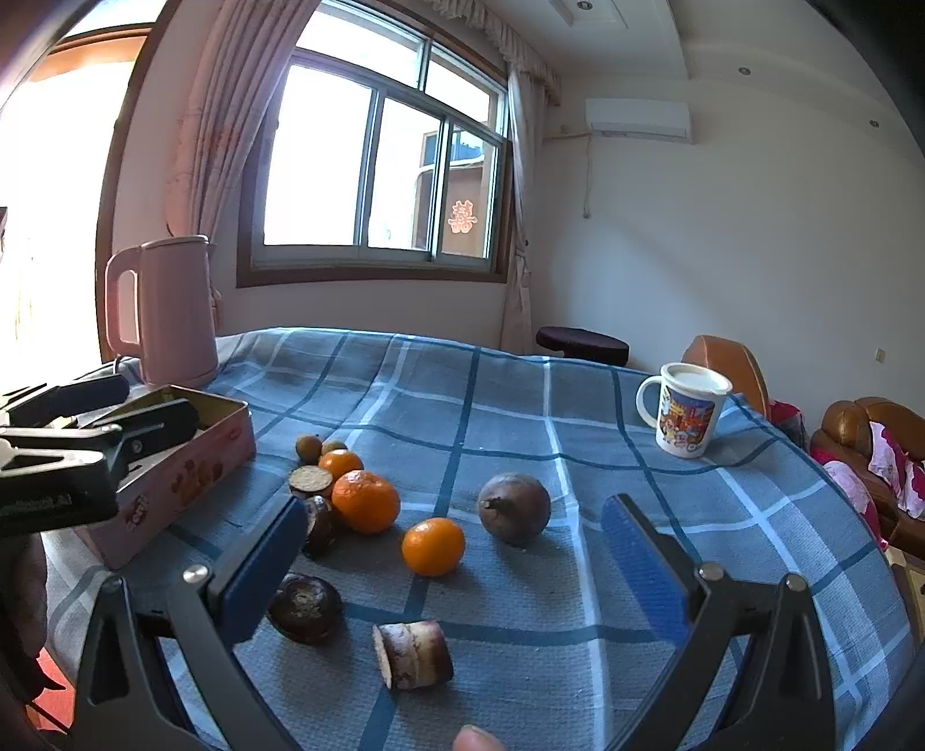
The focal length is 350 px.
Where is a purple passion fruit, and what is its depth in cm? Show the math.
Position in the image: (514, 507)
Edge pixels: (498, 541), (529, 475)
Apparent span = √((529 − 498)² + (541 − 475)²) = 73 px
True span ≈ 4.8 cm
Distance from the camera = focal length × true span ÷ apparent span = 350 × 4.8 ÷ 73 = 23.0 cm
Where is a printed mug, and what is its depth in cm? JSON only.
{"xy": [684, 413], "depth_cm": 34.2}
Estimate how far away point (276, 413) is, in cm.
38.3
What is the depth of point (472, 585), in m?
0.19
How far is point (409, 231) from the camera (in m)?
1.79
